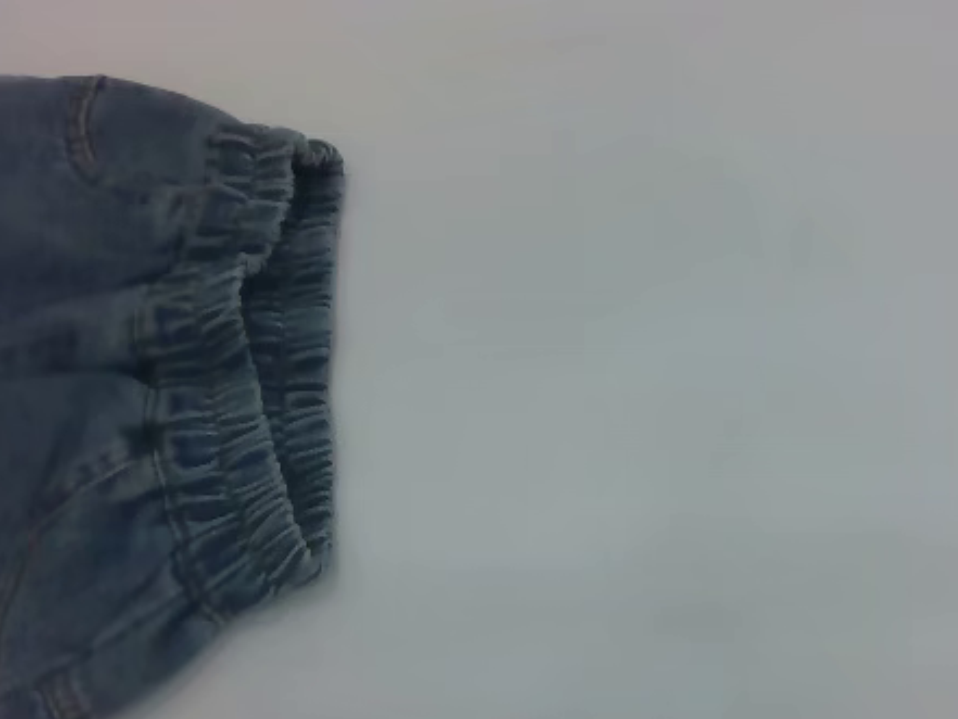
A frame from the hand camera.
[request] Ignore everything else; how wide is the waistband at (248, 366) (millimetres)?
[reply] 69 millimetres
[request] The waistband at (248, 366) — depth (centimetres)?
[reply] 52.8 centimetres
